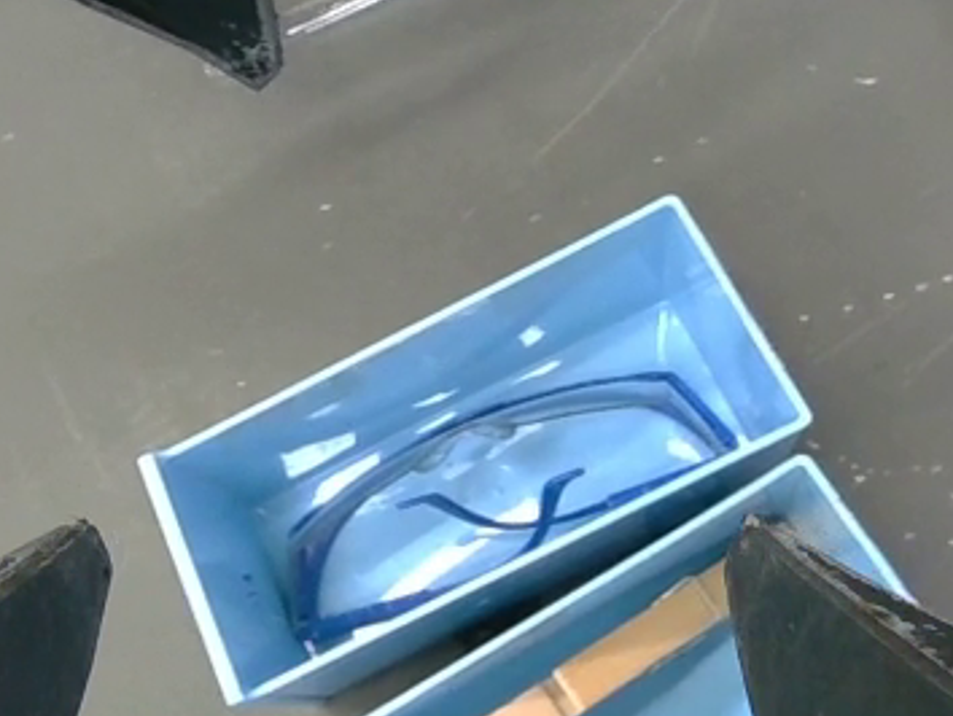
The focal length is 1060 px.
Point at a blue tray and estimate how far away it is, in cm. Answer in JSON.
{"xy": [636, 300], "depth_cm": 34.1}
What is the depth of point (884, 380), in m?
0.34
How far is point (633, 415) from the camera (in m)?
0.34
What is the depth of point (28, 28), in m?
0.44
